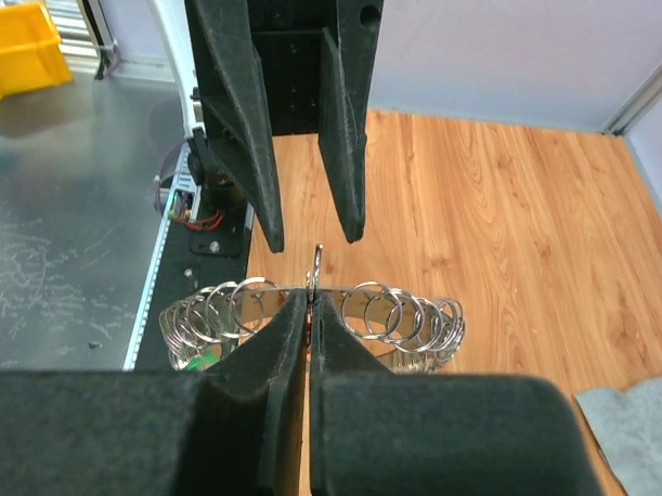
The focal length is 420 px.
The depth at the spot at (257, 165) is 15 centimeters.
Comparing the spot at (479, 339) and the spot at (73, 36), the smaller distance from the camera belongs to the spot at (479, 339).
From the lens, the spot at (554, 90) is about 82 centimeters away.
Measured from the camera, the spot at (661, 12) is 69 centimeters away.
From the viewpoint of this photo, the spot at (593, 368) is 58 centimeters away.
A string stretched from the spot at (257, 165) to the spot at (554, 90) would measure 87 centimeters.
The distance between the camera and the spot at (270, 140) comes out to 15 centimeters.
